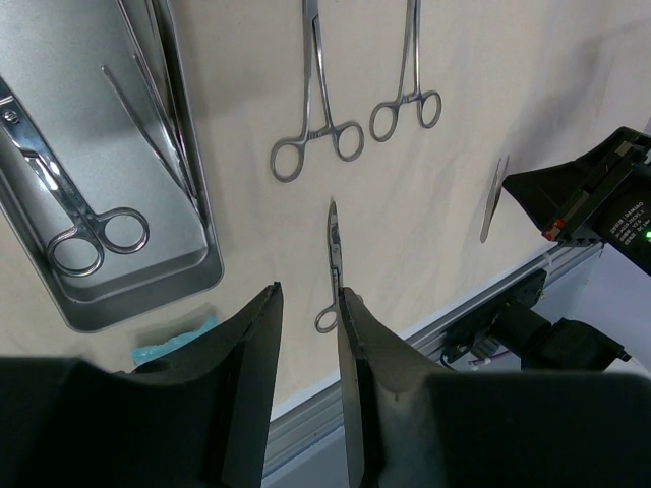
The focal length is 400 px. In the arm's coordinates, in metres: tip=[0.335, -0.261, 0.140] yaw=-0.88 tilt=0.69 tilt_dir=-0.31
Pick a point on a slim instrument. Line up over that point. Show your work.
Slim instrument: at (163, 158)
Going straight down, the gripper lands at: (199, 190)
Offset right in the image ≈ -0.016 m
Offset up in the image ≈ 0.021 m
Image right, in the arm's axes = (cos(yaw), sin(yaw)) = (cos(-0.88), sin(-0.88)) = (0.637, -0.771)
Image up, in the arm's axes = (-sin(yaw), cos(yaw)) = (0.771, 0.637)
Move = offset right × image right + offset up × image up = -0.016 × (0.637, -0.771) + 0.021 × (0.771, 0.637) = (0.006, 0.026) m
Goal = tip + move = (0.335, -0.261) + (0.006, 0.026) = (0.341, -0.235) m
Distance to move = √(0.006² + 0.026²) = 0.027 m
Lined up to begin with (within 0.02 m)? 0.027 ≥ 0.02, so no
